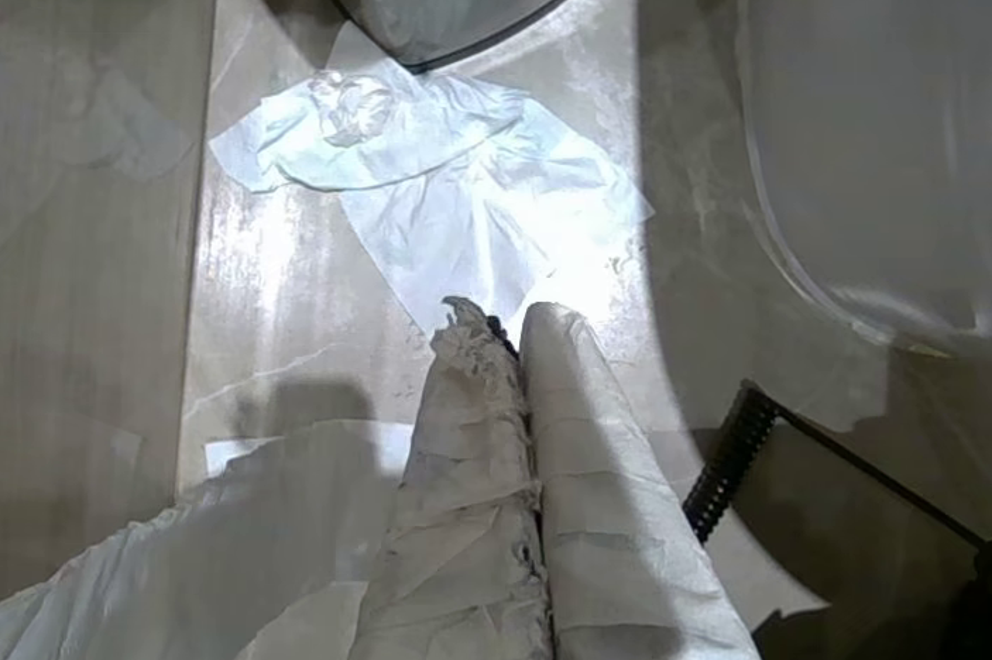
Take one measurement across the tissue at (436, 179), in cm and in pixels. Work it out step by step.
Actual span ≈ 12.9 cm
Endpoints: (373, 260), (508, 89)
Span in pixels = √((508 − 373)² + (260 − 89)²) = 218 px
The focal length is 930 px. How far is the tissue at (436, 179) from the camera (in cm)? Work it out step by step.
Depth = focal length × actual span / span in pixels = 930 × 12.9 / 218 = 55.0 cm
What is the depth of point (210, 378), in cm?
55.3
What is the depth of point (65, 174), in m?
0.371
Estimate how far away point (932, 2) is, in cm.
36.7
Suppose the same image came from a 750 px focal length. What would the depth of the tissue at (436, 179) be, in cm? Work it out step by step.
Depth = focal length × actual span / span in pixels = 750 × 12.9 / 218 = 44.4 cm
